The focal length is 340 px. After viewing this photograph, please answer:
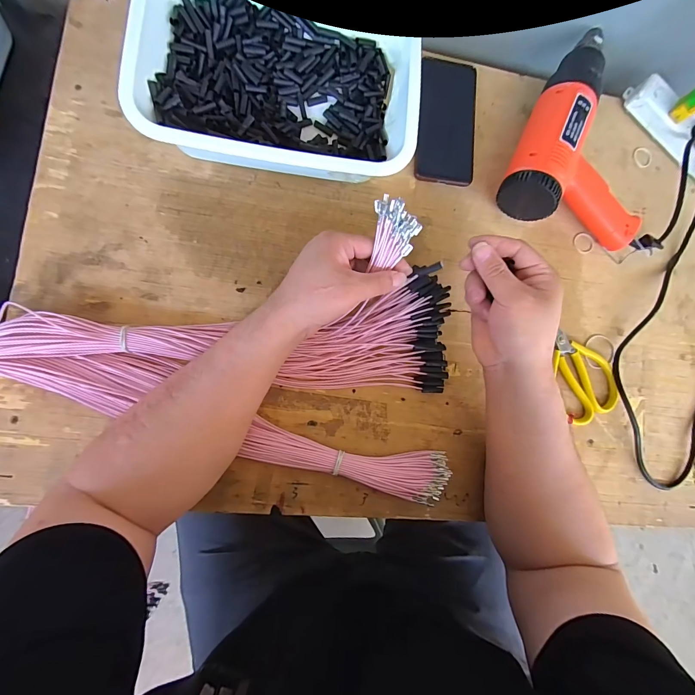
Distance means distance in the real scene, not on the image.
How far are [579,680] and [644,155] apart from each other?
625mm

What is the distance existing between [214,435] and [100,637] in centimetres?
14.8

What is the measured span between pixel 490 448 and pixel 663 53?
0.602 meters

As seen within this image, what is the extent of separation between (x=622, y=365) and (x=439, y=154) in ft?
1.219

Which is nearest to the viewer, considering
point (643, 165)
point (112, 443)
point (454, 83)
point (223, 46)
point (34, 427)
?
point (112, 443)

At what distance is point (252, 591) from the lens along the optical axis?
1.412 ft

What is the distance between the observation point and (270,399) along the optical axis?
0.384m

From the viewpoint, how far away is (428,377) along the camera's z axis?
404mm

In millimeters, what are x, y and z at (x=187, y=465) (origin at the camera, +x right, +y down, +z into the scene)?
(-137, 102, 292)

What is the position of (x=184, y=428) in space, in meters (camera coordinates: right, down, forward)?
(-0.138, 0.068, 0.288)

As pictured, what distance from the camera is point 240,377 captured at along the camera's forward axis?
0.983ft

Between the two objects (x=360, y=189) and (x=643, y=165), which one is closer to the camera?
(x=360, y=189)

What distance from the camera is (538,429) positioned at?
333mm

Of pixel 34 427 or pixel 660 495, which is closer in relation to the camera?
pixel 34 427

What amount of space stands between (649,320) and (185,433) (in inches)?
22.49

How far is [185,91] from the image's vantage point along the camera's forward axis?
360 millimetres

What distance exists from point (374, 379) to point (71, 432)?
0.324m

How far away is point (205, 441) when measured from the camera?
29.6cm

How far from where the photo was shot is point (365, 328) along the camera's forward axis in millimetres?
392

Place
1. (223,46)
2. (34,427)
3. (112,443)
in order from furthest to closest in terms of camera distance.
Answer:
1. (223,46)
2. (34,427)
3. (112,443)

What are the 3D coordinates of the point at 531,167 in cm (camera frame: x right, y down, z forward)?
(20.7, -20.2, 38.3)

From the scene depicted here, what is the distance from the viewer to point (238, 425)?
320 mm

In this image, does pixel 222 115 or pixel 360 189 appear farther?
pixel 360 189
